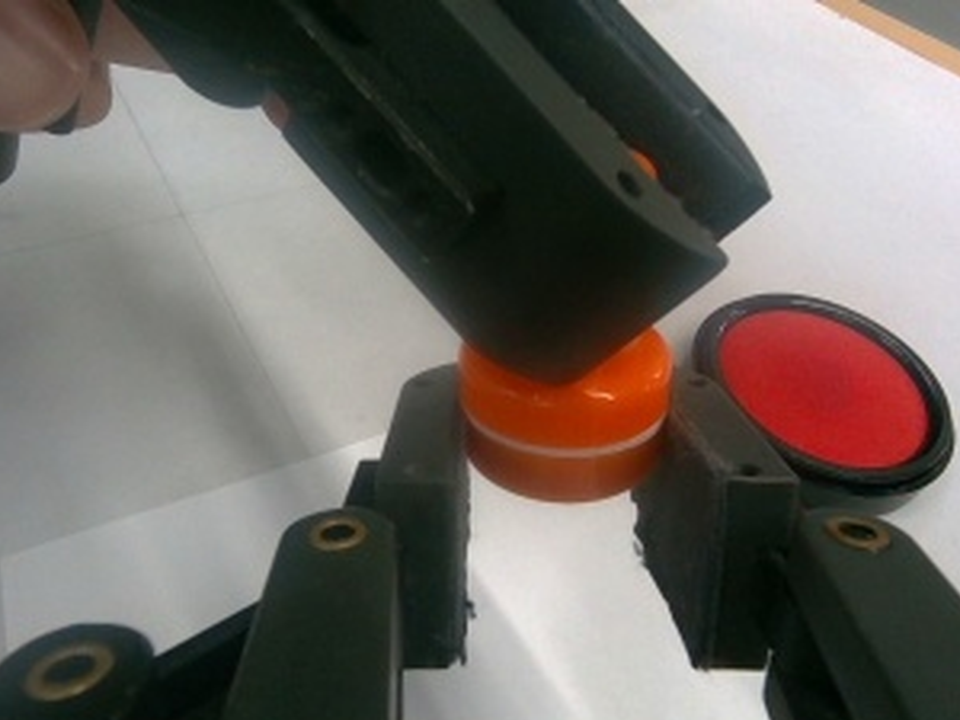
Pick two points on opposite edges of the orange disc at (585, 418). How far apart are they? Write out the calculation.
Physical span ≈ 2.1 cm
Endpoints: (467, 429), (668, 411)
Apparent span = √((668 - 467)² + (429 - 411)²) = 202 px
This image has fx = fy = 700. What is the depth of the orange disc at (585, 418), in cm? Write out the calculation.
Distance from the camera = focal length · physical span / apparent span = 700 · 2.1 / 202 = 7.3 cm
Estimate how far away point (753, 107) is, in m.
0.31
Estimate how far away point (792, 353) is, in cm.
18.9
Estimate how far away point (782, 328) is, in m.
0.20
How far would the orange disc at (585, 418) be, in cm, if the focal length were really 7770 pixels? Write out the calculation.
Distance from the camera = focal length · physical span / apparent span = 7770 · 2.1 / 202 = 80.8 cm
